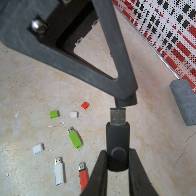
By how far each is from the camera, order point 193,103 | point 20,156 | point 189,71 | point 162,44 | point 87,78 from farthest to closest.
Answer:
point 162,44 → point 189,71 → point 193,103 → point 20,156 → point 87,78

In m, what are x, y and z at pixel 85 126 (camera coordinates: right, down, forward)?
(-0.033, 0.075, 0.328)

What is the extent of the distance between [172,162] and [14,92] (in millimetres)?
495

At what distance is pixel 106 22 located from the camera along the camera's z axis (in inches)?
2.37

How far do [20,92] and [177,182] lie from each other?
50.4 centimetres

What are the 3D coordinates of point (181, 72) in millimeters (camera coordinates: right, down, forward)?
(388, -112, 446)

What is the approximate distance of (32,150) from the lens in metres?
0.300

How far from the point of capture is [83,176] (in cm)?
27.3

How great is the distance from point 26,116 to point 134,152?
32.9 centimetres

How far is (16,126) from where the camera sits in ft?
1.056

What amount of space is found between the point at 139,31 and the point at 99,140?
549 millimetres

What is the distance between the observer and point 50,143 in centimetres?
30.7

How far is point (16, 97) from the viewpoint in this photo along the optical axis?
1.156 feet

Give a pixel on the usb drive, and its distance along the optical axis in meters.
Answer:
(117, 144), 0.086 meters

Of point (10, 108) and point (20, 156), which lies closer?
point (20, 156)

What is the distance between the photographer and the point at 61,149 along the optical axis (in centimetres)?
30.2

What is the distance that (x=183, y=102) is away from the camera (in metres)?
0.340

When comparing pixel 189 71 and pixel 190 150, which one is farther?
pixel 189 71
